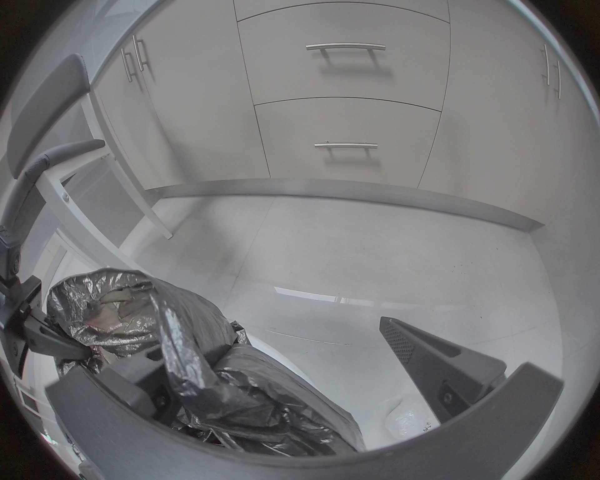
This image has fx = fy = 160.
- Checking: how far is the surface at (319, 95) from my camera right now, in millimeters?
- 289 mm.
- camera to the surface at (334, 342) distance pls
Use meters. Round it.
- 0.29 m.
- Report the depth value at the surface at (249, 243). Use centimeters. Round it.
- 48 cm.
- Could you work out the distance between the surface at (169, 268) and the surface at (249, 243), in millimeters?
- 301 mm.
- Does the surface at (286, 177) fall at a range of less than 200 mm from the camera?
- No.
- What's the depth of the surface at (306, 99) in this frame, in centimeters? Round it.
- 30 cm.
